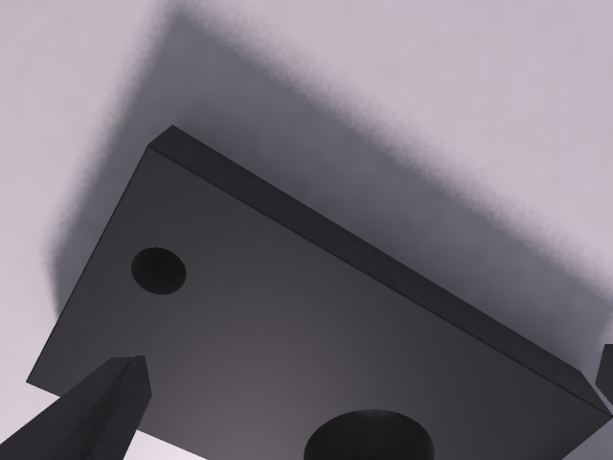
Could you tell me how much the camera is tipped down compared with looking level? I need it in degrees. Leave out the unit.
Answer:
65
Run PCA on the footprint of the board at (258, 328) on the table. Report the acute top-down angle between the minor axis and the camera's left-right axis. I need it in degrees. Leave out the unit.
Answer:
60
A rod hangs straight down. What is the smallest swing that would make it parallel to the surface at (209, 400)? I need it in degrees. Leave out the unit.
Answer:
90
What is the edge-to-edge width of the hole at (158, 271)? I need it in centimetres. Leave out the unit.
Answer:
1.2
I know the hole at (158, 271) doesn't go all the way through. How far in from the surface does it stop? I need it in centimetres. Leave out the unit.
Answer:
1.4
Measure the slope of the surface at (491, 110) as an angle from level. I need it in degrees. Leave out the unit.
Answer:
0
